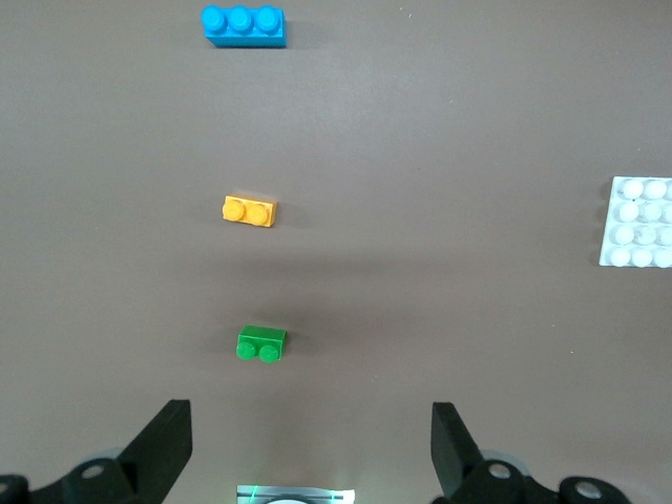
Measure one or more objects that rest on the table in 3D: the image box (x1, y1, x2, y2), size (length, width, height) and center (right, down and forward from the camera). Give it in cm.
- green toy brick: [236, 326, 287, 362]; [6.2, 3.1, 5.1]; [-10.6, 13.1, 59.0] cm

